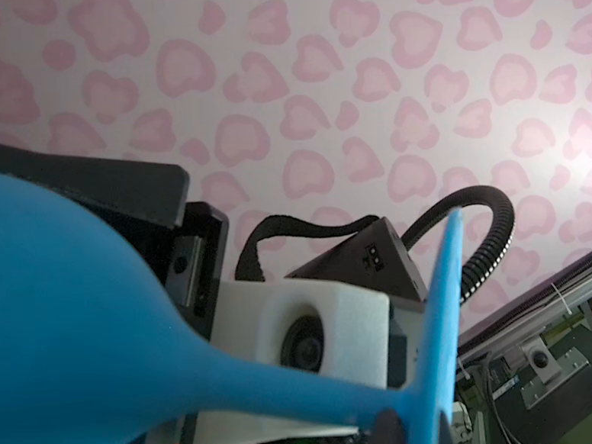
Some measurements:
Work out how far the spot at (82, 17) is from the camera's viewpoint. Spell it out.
Six hundred forty-five millimetres
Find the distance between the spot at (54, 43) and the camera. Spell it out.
Six hundred sixty millimetres
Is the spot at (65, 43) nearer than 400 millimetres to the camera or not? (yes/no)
No
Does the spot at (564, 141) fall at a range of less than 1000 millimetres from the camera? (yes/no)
Yes
